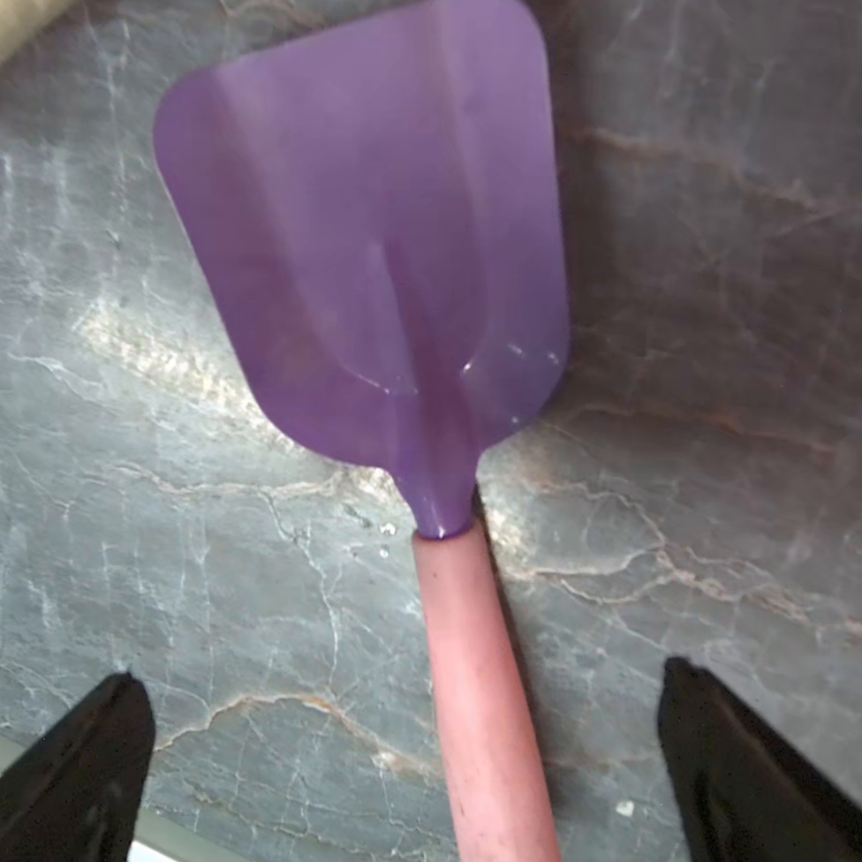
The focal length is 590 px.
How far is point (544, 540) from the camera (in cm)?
14.9
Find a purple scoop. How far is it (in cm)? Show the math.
Position in the image: (369, 237)
Opposite edges: (326, 30), (475, 484)
Size in pixels = √((475 − 326)² + (484 − 30)²) = 478 px
Real size ≈ 9.3 cm
Distance = focal length × real size / size in pixels = 590 × 9.3 / 478 = 11.5 cm
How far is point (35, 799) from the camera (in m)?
0.07
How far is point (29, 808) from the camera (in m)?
0.07
